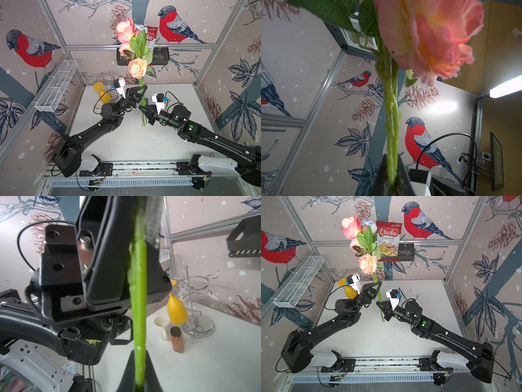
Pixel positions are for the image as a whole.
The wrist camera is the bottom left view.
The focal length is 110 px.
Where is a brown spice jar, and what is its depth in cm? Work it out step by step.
Location: (176, 340)
Edges: (175, 326), (179, 352)
Span in the image = √((179 − 175)² + (352 − 326)²) = 26 px
Real span ≈ 11.2 cm
Depth = focal length × real span / span in the image = 110 × 11.2 / 26 = 47.4 cm
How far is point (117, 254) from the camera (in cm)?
5.3
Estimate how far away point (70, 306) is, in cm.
7.8
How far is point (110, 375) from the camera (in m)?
0.49
